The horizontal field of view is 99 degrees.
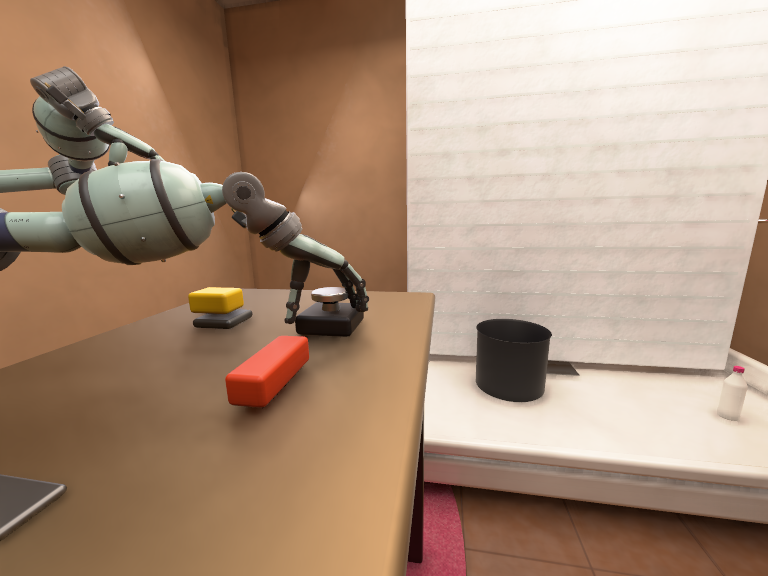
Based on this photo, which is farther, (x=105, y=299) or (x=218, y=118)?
(x=218, y=118)

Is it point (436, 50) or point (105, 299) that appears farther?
point (105, 299)

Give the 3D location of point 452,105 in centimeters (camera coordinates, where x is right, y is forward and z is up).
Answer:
(33.4, 159.0, 89.1)

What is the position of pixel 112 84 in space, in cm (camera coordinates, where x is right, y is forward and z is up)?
(-150.1, 180.1, 112.5)

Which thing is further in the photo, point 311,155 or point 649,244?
point 311,155

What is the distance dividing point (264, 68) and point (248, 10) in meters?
0.439

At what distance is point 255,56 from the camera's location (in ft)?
8.920

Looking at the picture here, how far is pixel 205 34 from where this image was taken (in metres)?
2.484

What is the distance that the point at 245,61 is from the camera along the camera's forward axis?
2742 mm

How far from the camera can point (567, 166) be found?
156.0cm

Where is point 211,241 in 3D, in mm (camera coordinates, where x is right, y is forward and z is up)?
(-1372, 2591, 370)

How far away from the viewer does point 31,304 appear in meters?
1.465

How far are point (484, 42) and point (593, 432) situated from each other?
174.9 centimetres

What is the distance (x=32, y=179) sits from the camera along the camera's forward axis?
0.811 meters

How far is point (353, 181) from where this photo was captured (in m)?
2.801

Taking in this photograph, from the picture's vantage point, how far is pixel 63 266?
1586 millimetres

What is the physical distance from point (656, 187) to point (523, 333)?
2.970 feet

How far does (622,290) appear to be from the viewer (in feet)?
5.370

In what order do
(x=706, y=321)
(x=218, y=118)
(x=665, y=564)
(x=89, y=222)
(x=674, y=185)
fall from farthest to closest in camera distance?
(x=218, y=118) > (x=706, y=321) > (x=674, y=185) > (x=665, y=564) > (x=89, y=222)

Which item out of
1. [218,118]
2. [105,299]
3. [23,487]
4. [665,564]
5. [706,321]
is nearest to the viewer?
[23,487]

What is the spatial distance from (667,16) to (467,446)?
1935 millimetres

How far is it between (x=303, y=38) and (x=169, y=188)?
2.964 meters

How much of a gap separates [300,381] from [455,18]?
180.9 cm
